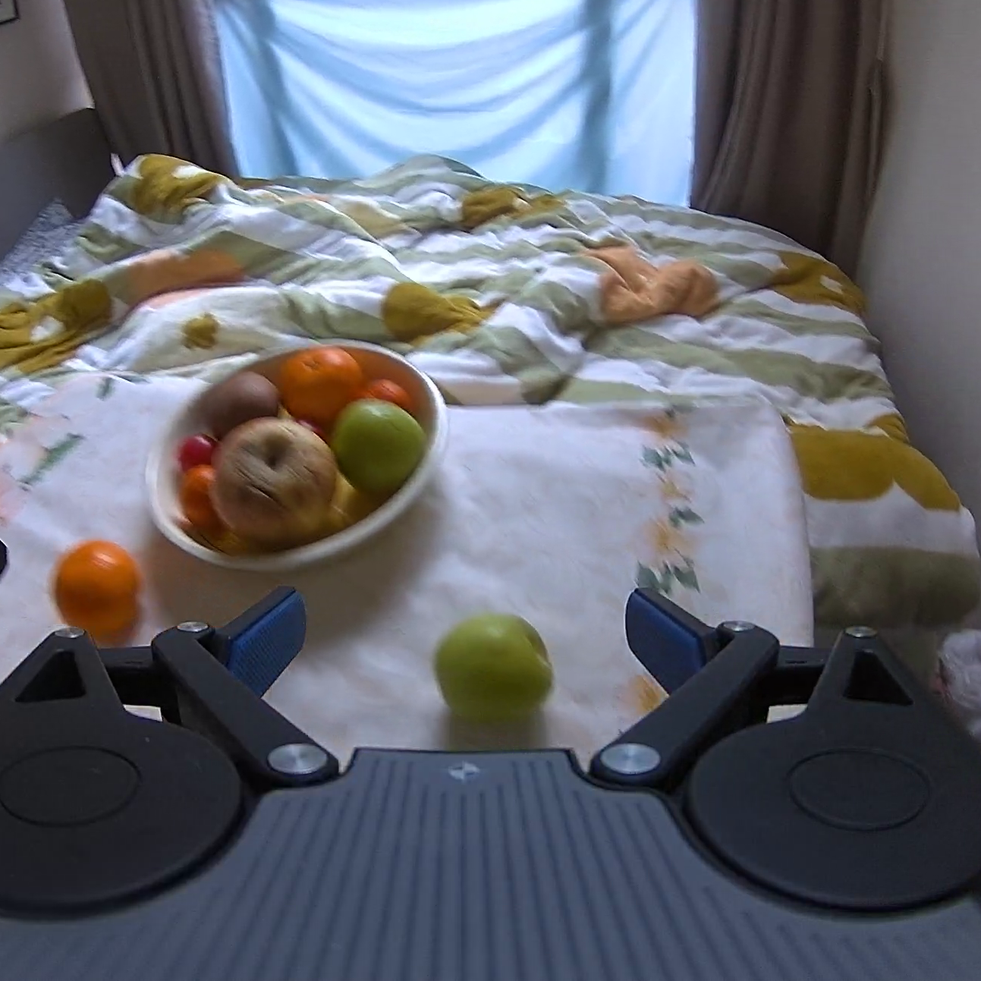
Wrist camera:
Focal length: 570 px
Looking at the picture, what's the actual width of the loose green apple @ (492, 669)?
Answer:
approximately 4.8 cm
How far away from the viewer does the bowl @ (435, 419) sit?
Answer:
approximately 33.8 cm
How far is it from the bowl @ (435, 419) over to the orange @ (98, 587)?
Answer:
approximately 22.0 cm
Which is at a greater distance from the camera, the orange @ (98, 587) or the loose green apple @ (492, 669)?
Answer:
the orange
